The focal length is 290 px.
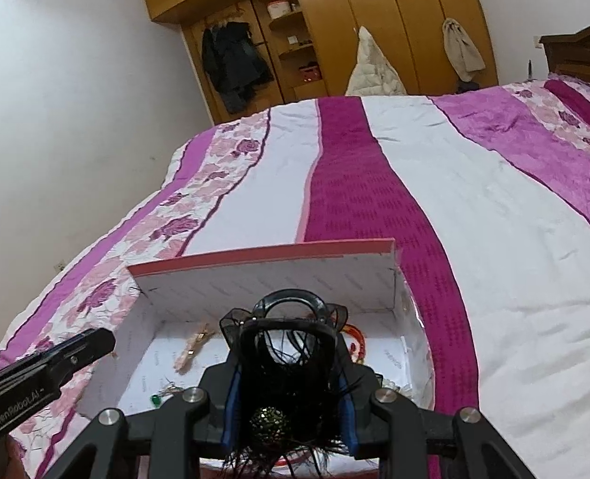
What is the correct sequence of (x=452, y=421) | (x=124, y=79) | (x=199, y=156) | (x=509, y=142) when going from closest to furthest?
(x=452, y=421)
(x=509, y=142)
(x=199, y=156)
(x=124, y=79)

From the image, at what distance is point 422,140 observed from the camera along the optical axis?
750mm

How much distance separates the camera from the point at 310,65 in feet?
7.903

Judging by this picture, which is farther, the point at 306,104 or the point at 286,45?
the point at 286,45

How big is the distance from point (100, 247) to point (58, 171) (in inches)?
48.10

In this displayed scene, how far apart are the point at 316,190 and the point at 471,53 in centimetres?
235.2

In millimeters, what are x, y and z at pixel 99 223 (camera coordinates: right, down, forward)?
(-1290, -142, 1597)

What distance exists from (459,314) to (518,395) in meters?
0.095

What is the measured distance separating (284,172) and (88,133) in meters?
1.689

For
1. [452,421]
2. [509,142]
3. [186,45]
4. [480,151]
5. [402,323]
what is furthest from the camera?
[186,45]

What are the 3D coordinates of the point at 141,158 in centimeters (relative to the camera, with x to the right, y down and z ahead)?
(-121.3, -67.7, 200.4)

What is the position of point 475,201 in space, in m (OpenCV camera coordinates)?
(0.275, -0.064, 0.377)

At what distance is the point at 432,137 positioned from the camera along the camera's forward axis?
0.752 m

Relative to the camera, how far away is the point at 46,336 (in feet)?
1.144

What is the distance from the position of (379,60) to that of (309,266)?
2346 millimetres

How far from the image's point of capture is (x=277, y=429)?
78mm

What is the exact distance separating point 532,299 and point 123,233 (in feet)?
2.738

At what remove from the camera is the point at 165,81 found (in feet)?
7.484

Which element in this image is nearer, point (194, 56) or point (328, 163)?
point (328, 163)

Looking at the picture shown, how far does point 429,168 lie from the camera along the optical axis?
21.08 inches

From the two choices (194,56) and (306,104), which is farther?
(194,56)

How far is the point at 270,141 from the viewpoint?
998 millimetres

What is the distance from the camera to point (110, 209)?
5.546 ft
